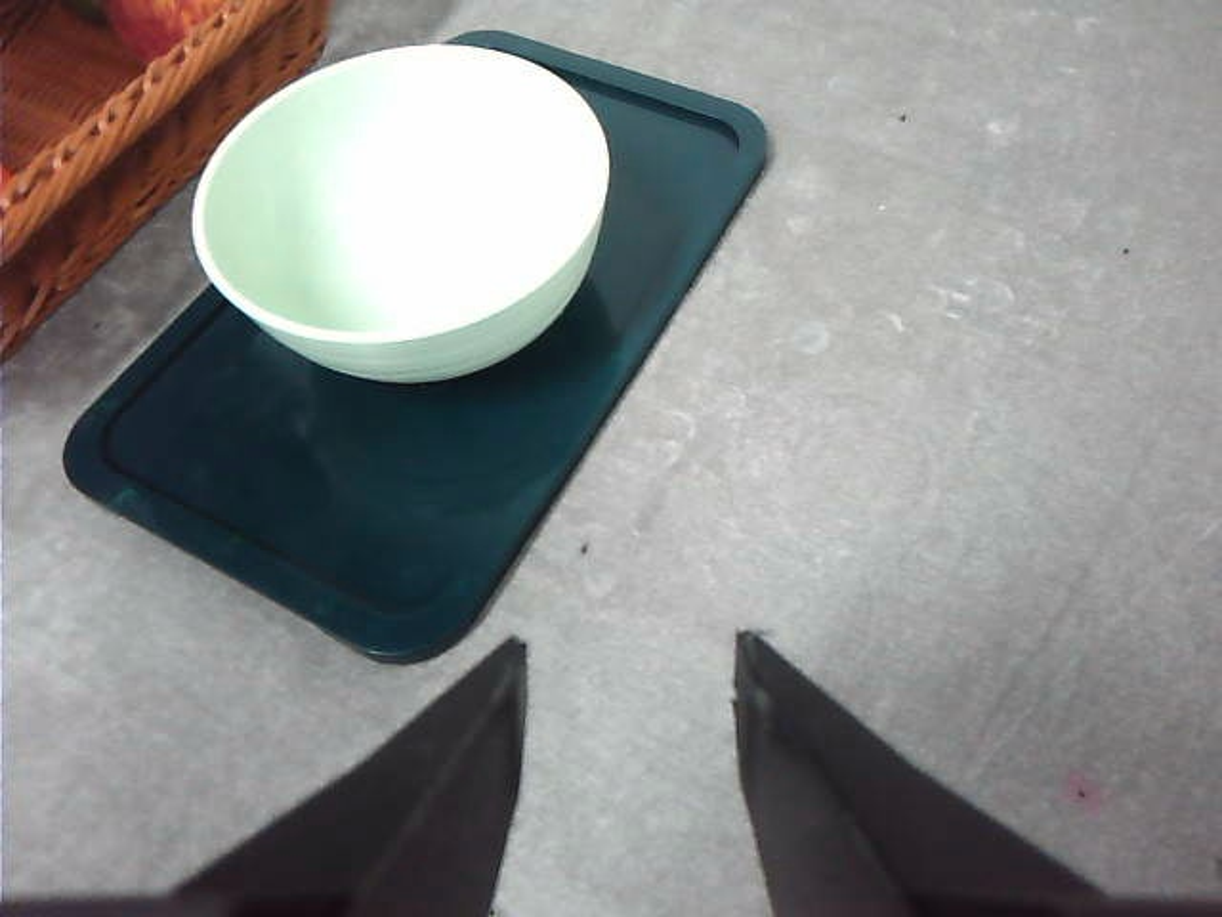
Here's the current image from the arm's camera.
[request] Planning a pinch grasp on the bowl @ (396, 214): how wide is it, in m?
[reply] Around 0.12 meters across.
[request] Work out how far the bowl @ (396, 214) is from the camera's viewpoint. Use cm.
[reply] Around 33 centimeters.
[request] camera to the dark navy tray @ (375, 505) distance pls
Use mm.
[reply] Approximately 285 millimeters.
